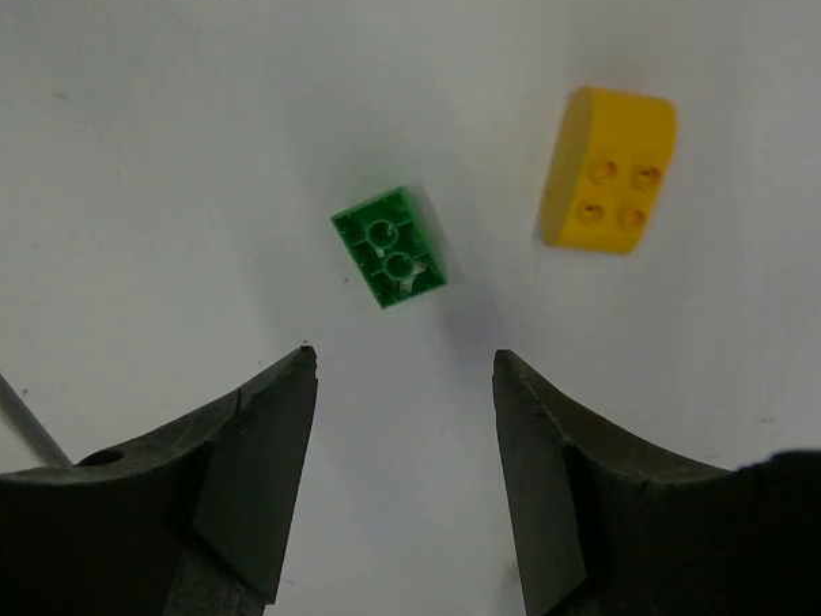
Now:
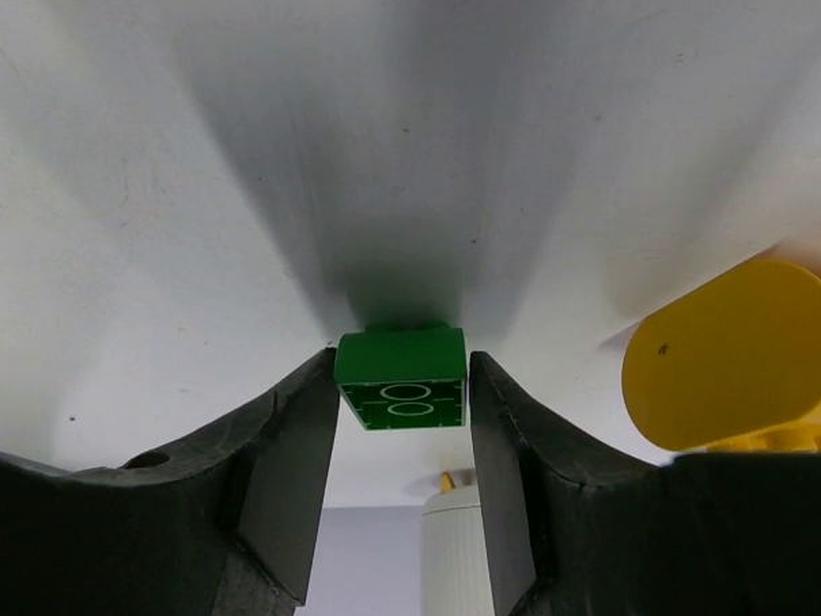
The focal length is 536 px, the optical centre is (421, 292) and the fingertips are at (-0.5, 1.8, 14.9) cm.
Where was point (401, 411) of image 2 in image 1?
[394, 273]
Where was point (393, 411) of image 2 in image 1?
[388, 272]
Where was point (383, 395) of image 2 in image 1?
[369, 240]
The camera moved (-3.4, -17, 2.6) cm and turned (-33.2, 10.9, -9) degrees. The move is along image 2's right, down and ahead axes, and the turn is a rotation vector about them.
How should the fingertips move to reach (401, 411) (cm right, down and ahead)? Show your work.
Match in image 1: (394, 273)
Lens distortion: small
Without the rotation = (394, 273) rotated by (33.2, -10.9, 9) degrees = (302, -108)
Disparity in y = -108 − 411 = -519 px
Pixels from centre = -108 − 292 = -400 px
Depth = (focal length × move down − pixels from centre × move ahead) ÷ disparity = (536 × (-17) − (-400) × 2.6) ÷ (-519) = (-9112 − (-1040)) ÷ (-519) = -8072 ÷ (-519) = 15.6 cm
Right of the camera = (x − centre x) × depth ÷ focal length = (401 − 421) × 15.6 ÷ 536 = -0.6 cm
Down from the camera = (y − centre y) × depth ÷ focal length = (411 − 292) × 15.6 ÷ 536 = 3.5 cm
Offset = (right, down, depth) − fingertips = (-0.6, 3.5, 15.6) − (-0.5, 1.8, 14.9) = (-0.1, 1.7, 0.7) cm
If I closed now, would that point be between the fingertips? maybe
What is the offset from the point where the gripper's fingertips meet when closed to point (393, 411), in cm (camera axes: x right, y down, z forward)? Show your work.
Match in image 1: (388, 272)
Lens distortion: small
Without the rotation = (388, 272) rotated by (33.2, -10.9, 9) degrees = (294, -112)
Disparity in y = -112 − 411 = -523 px
Pixels from centre = -112 − 292 = -404 px
Depth = (focal length × move down − pixels from centre × move ahead) ÷ disparity = (536 × (-17) − (-404) × 2.6) ÷ (-523) = (-9112 − (-1050.4)) ÷ (-523) = -8061.6 ÷ (-523) = 15.4 cm
Right of the camera = (x − centre x) × depth ÷ focal length = (393 − 421) × 15.4 ÷ 536 = -0.8 cm
Down from the camera = (y − centre y) × depth ÷ focal length = (411 − 292) × 15.4 ÷ 536 = 3.4 cm
Offset = (right, down, depth) − fingertips = (-0.8, 3.4, 15.4) − (-0.5, 1.8, 14.9) = (-0.3, 1.6, 0.5) cm
If I closed now, would that point be between the fingertips? maybe
